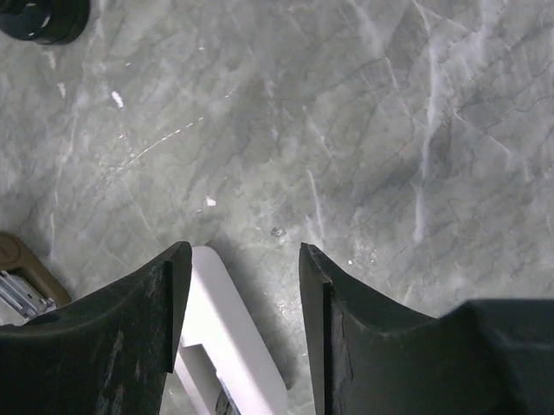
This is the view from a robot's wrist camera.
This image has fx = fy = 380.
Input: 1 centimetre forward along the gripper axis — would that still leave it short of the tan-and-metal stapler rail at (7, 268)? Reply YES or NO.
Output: YES.
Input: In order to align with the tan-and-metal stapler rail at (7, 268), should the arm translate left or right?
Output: My answer: left.
